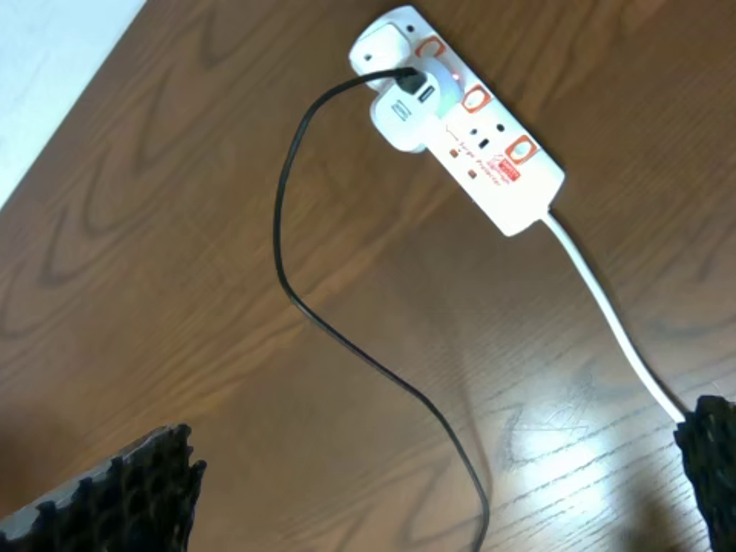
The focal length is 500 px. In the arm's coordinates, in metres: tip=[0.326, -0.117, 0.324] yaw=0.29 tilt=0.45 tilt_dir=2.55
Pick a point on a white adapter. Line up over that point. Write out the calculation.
White adapter: at (436, 112)
Where the gripper would land: (541, 282)
Offset right in the picture: about -0.074 m
Offset up in the picture: about 0.130 m
Picture right, in the arm's axes = (cos(yaw), sin(yaw)) = (cos(0.29), sin(0.29)) = (0.958, 0.286)
Picture up, in the arm's axes = (-sin(yaw), cos(yaw)) = (-0.286, 0.958)
Move = offset right * picture right + offset up * picture up = -0.074 * (0.958, 0.286) + 0.130 * (-0.286, 0.958) = (-0.108, 0.103) m
New position = tip + move = (0.326, -0.117) + (-0.108, 0.103) = (0.218, -0.014) m
Distance to move = sqrt((-0.108)^2 + 0.103^2) = 0.149 m
Lined up before the move (within 0.02 m)? 0.149 >= 0.02, so no
